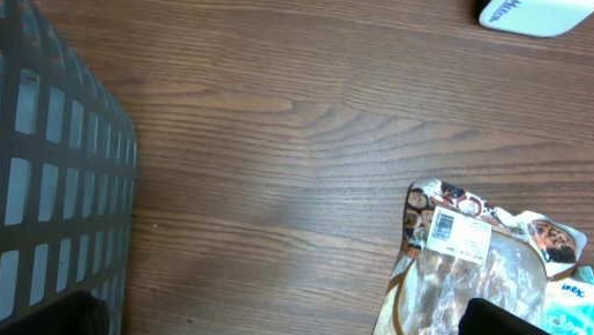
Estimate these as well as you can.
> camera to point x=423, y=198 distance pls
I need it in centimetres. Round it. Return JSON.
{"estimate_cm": 35}
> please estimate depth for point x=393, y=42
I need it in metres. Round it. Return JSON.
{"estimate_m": 0.38}
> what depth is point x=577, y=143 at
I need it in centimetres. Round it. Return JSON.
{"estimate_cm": 39}
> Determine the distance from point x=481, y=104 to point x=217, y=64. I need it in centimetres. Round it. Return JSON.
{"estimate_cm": 26}
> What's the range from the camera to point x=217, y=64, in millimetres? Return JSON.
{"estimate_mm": 367}
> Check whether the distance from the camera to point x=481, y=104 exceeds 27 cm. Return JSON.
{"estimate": true}
